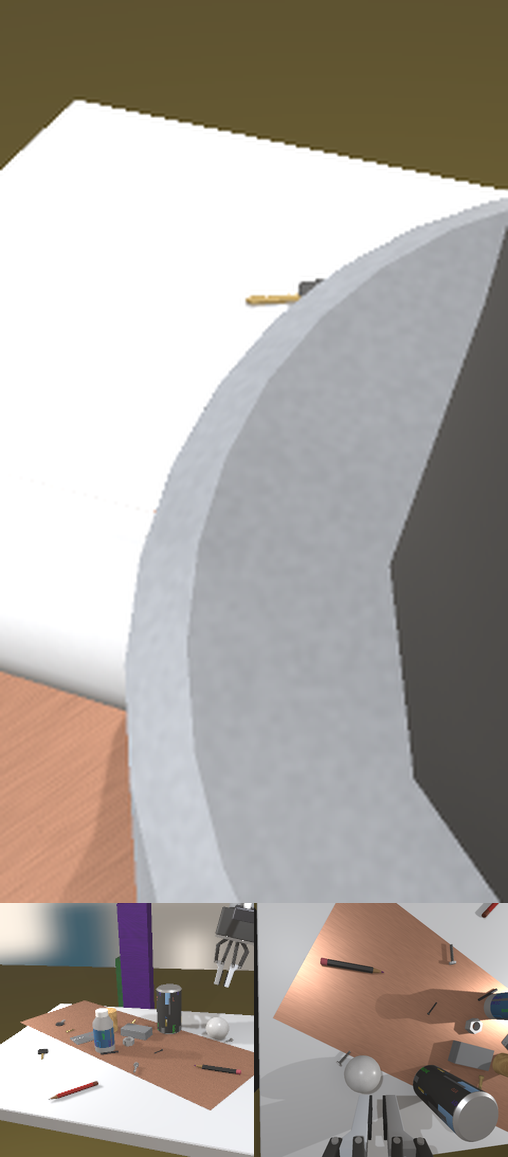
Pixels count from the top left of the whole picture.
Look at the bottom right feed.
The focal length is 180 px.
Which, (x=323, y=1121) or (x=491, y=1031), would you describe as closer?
(x=323, y=1121)

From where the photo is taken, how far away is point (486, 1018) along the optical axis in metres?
0.36

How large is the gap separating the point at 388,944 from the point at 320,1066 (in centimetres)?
22.7

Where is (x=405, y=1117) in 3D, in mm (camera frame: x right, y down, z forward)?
(45, 162, 342)

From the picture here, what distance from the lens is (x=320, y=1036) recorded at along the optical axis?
28.7cm

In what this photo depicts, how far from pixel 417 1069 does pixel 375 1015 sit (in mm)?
127

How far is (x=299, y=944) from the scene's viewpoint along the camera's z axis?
26.6 centimetres

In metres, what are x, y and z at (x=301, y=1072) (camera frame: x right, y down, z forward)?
(-0.127, 0.067, 0.286)

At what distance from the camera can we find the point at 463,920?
33.1 cm

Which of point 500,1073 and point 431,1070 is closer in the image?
point 431,1070

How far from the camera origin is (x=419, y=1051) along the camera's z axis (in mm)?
335

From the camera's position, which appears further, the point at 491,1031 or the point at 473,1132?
the point at 491,1031

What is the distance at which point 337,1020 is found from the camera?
11.48 inches

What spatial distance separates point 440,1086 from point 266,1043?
265mm

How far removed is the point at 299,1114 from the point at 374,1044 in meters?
0.17

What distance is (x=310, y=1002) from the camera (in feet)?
0.91

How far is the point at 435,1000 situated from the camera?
0.33 metres
